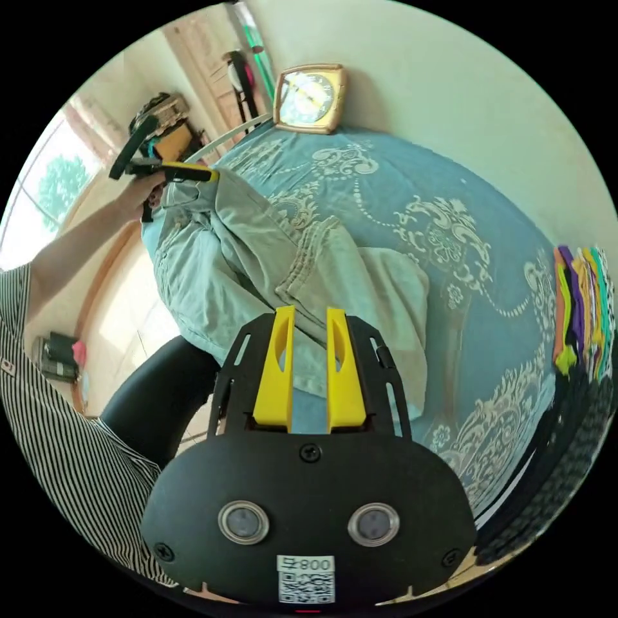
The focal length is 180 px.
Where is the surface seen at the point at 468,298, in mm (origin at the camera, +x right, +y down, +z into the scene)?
(317, -35, 282)

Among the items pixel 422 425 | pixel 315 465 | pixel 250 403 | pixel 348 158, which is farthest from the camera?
pixel 348 158

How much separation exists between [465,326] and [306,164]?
643mm

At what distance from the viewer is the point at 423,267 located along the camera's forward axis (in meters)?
0.316

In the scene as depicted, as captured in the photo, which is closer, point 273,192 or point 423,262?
point 423,262

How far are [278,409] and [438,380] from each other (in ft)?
1.026

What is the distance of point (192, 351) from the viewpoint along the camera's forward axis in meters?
0.334

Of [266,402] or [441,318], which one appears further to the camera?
[441,318]

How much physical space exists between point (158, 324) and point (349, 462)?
1.614m

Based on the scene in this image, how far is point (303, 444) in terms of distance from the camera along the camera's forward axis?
1.84 inches

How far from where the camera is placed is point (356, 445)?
0.046m

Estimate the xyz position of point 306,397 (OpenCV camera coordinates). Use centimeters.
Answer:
(-0.9, 13.6, 28.4)

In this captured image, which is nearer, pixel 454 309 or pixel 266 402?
pixel 266 402

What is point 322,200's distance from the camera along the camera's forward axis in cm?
41.5

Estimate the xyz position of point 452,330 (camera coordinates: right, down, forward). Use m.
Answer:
(0.261, 0.028, 0.276)

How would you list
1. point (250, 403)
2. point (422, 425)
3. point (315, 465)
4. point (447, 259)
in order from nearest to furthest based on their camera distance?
point (315, 465)
point (250, 403)
point (422, 425)
point (447, 259)

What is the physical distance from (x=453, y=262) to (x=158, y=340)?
5.488 ft

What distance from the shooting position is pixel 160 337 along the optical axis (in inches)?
42.48

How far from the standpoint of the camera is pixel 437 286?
11.82 inches

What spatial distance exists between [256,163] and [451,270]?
2.434 ft

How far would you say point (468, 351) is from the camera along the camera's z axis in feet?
0.852

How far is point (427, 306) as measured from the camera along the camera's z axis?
0.296 meters

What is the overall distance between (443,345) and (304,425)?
0.922 feet
